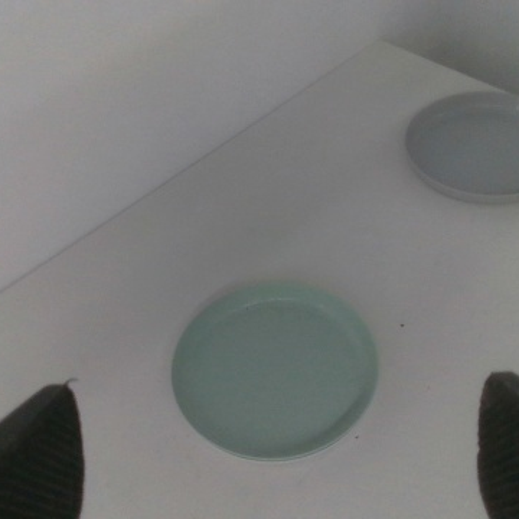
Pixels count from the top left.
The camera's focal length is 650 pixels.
From the camera's viewpoint, the closer of the mint green bowl at pixel column 276, row 369 and the grey bowl at pixel column 489, row 147 is the mint green bowl.
Measured across, the mint green bowl at pixel column 276, row 369 comes to 18.0 centimetres.
